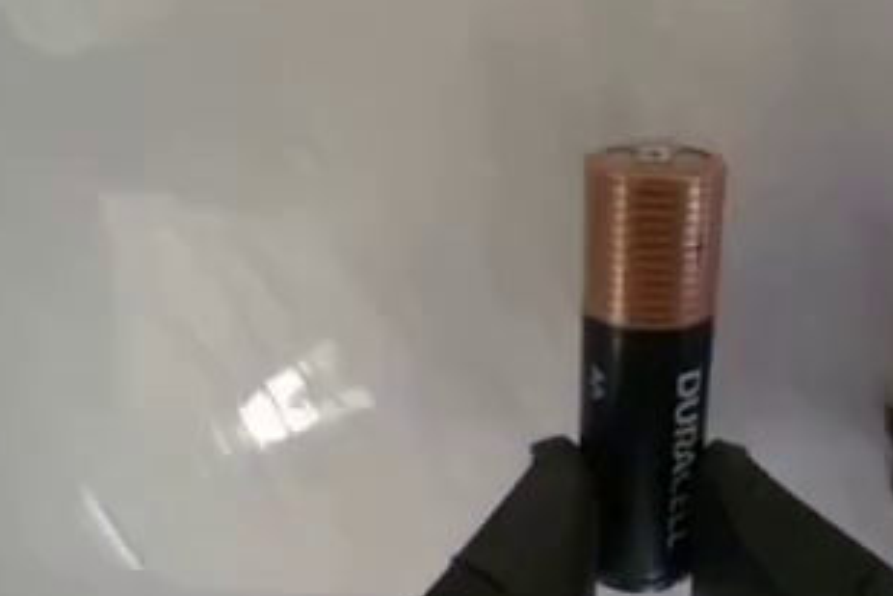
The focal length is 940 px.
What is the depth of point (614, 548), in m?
0.10
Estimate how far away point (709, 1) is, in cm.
11.7
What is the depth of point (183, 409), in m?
0.17
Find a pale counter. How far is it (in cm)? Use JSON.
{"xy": [157, 151], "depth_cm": 15.7}
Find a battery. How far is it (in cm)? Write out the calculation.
Location: (654, 357)
Edges: (646, 592), (655, 146)
Span in the image = √((655 − 646)² + (592 − 146)²) = 446 px
True span ≈ 4.6 cm
Distance = focal length × true span ÷ span in the image = 940 × 4.6 ÷ 446 = 9.7 cm
